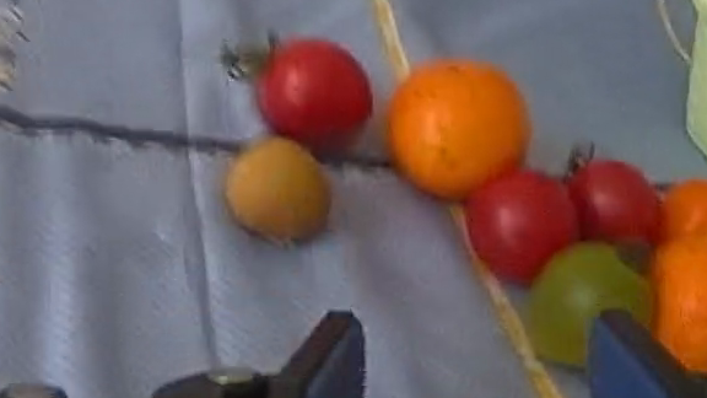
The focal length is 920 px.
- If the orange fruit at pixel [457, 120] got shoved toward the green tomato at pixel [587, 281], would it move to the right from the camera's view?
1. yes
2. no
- 1. yes
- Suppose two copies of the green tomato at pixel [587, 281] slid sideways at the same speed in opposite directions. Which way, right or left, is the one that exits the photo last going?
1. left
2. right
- 1. left
